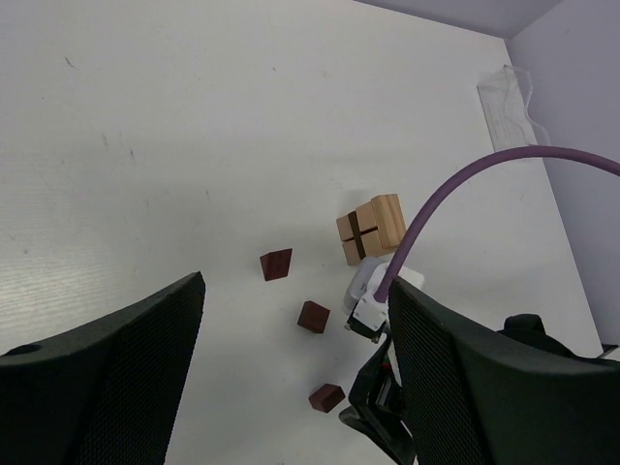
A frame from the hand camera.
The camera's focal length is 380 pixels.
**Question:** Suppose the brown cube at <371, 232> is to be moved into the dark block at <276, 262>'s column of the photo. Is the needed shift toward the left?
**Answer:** Yes.

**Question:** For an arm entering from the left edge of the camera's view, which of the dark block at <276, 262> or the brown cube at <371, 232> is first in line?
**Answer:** The dark block.

